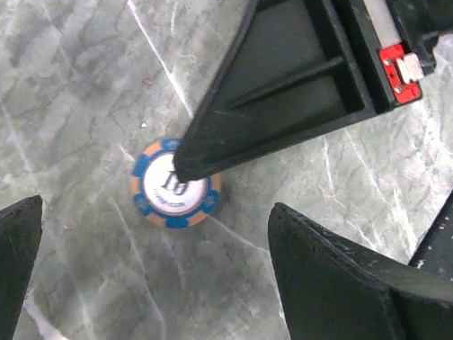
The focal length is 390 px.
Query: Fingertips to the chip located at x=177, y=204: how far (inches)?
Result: 1.1
